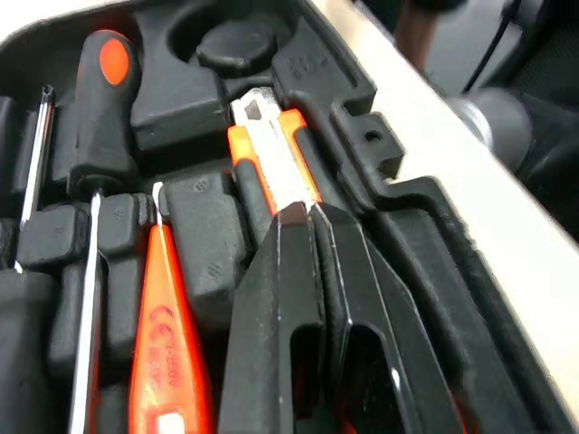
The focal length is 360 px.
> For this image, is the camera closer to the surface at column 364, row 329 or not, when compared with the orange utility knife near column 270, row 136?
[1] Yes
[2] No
1
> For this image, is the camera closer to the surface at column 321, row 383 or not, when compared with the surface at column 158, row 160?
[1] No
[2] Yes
2
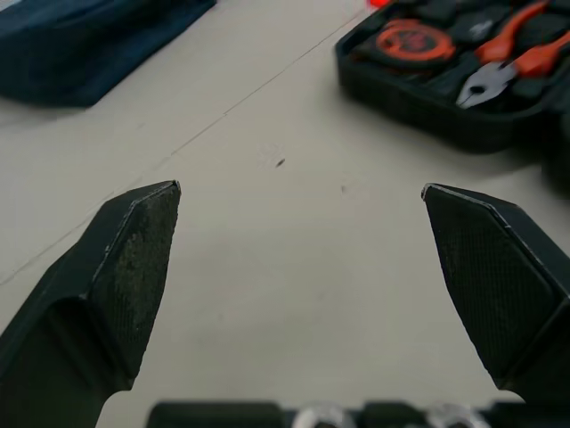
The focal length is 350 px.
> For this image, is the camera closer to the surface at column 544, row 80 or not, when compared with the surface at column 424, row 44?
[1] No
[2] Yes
2
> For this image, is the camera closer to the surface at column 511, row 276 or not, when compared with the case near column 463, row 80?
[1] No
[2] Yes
2
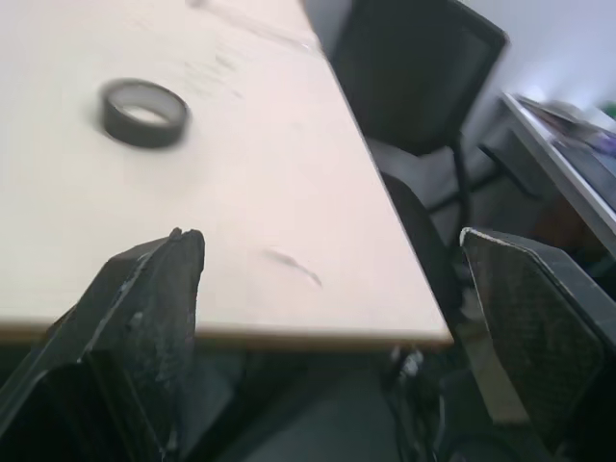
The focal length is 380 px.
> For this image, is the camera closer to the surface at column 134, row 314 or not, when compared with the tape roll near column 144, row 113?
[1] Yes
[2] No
1
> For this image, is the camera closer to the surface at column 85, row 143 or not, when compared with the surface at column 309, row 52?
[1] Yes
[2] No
1
